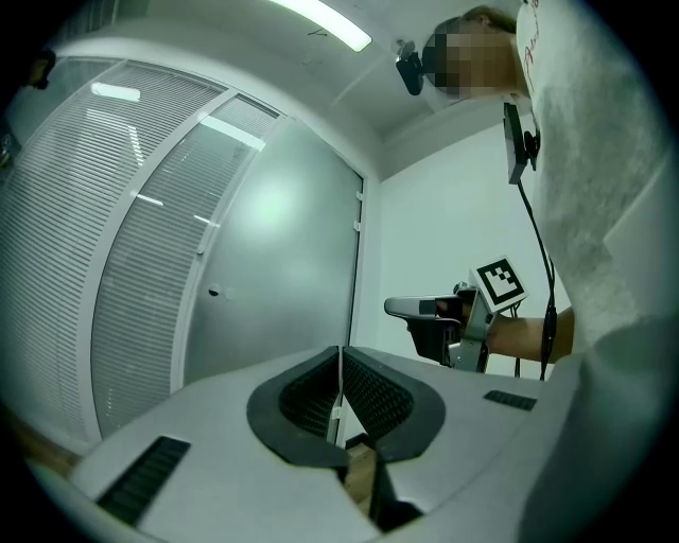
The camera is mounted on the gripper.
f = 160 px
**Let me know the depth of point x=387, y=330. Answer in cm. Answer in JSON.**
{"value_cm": 104.7}

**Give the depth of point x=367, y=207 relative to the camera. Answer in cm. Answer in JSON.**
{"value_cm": 130.9}

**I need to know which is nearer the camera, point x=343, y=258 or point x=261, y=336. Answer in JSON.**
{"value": "point x=261, y=336"}

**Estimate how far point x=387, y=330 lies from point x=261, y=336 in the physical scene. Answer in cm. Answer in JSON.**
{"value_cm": 79.9}

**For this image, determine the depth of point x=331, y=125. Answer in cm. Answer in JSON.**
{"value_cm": 123.5}

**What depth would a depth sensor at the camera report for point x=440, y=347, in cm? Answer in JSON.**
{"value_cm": 18.3}

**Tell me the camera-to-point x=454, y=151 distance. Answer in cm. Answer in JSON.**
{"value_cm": 98.4}

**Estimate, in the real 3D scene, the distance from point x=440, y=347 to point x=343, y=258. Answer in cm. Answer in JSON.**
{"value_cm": 89.8}

